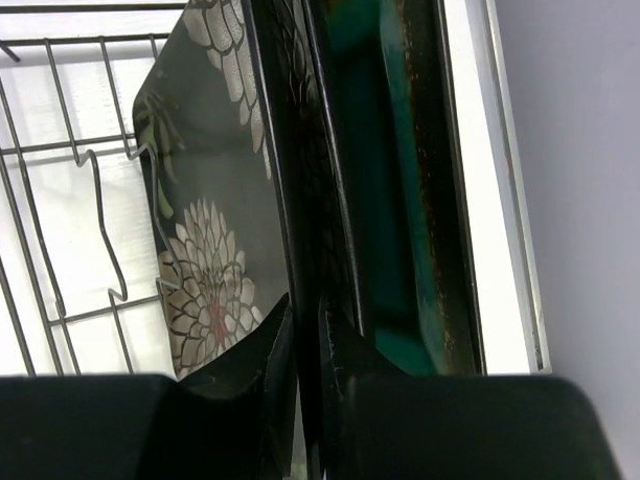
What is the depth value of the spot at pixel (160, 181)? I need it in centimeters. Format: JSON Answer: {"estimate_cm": 26.3}
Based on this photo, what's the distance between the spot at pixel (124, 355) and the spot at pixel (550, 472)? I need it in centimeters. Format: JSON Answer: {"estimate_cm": 31.3}
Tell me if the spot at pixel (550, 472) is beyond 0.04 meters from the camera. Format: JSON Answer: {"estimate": false}
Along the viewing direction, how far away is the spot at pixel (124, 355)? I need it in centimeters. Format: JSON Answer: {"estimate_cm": 29.2}
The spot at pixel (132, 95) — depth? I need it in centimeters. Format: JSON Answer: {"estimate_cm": 28.9}
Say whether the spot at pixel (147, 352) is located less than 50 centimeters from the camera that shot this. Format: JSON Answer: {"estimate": true}
